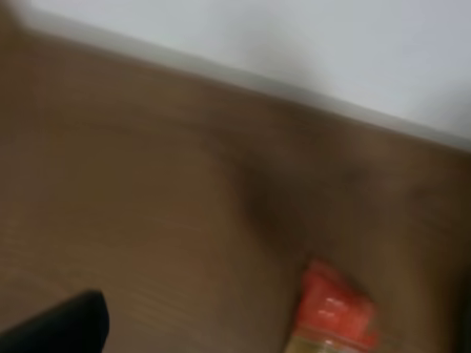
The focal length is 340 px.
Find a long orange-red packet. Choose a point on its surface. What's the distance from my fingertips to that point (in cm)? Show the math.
Where the fingertips would meet: pixel (265, 310), depth ≈ 9.5 cm
Long orange-red packet: pixel (333, 337), depth ≈ 32.9 cm
Forward = object depth - fingertip depth = 32.9 - 9.5 = 23.4 cm
Right of the fingertips ≈ 6.3 cm
Down from the fingertips ≈ 11.0 cm
Straight-line distance = √(forward² + right² + down²) = √(23.4² + 6.3² + 11.0²) = 26.6 cm
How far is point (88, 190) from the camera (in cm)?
40.7
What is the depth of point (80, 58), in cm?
48.2
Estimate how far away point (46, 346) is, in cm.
7.2
